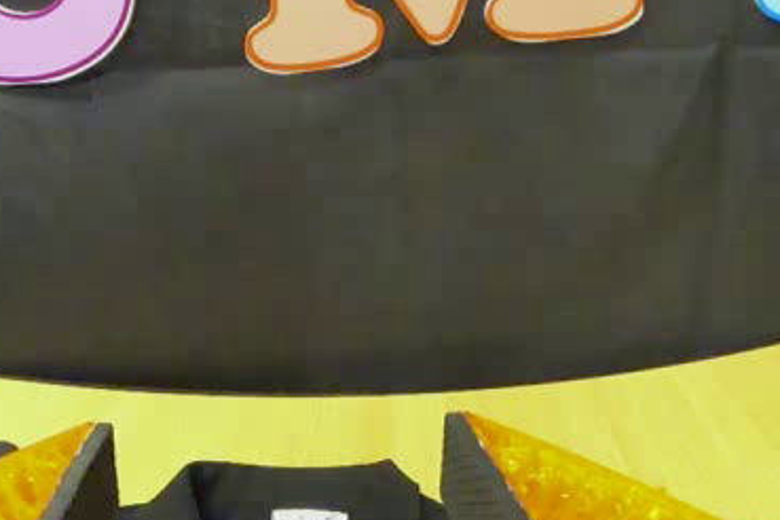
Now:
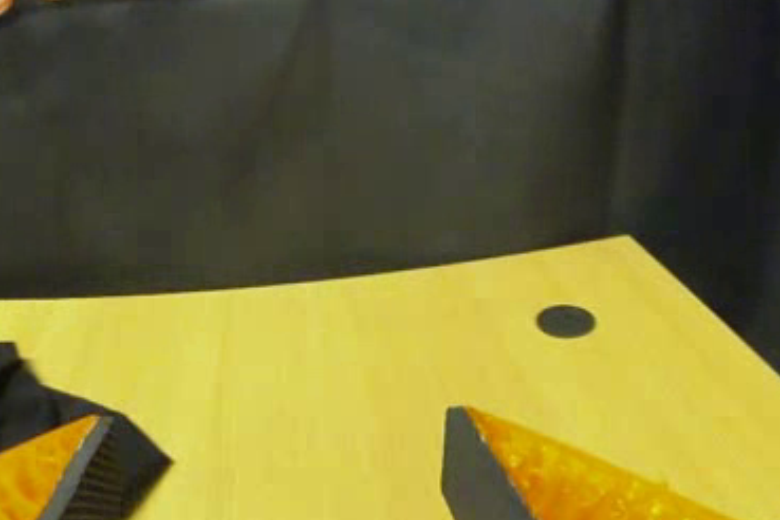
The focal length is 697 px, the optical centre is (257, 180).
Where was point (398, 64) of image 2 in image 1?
out of view
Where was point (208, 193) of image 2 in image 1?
[587, 277]
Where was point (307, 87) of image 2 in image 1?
[704, 160]
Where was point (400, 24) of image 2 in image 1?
out of view
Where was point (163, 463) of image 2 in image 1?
out of view
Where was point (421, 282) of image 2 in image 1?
out of view
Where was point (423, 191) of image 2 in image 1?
out of view
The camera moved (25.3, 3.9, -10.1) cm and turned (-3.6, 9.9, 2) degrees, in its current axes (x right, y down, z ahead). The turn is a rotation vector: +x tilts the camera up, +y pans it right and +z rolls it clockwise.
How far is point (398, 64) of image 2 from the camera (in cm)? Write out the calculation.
In image 1: out of view, so can't triangulate
Depth by eye ~ 68.9 cm
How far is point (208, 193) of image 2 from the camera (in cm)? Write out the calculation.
In image 1: (587, 277)
Lens distortion: too large to triangulate
Depth by eye ~ 73.7 cm
